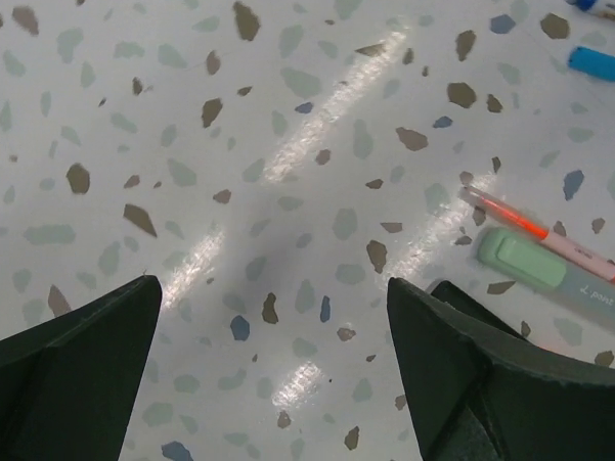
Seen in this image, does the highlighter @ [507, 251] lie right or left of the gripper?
right

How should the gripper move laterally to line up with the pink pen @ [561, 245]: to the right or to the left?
right

